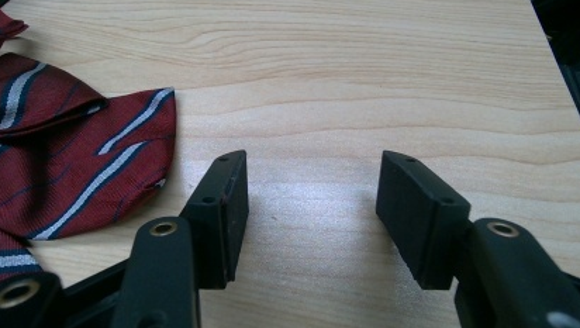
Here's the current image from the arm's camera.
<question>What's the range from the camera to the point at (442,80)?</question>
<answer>~14.2 cm.</answer>
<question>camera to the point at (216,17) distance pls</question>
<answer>~16.4 cm.</answer>
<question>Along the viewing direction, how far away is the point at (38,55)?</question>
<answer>~14.8 cm.</answer>
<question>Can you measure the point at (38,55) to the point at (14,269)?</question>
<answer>~10.8 cm.</answer>
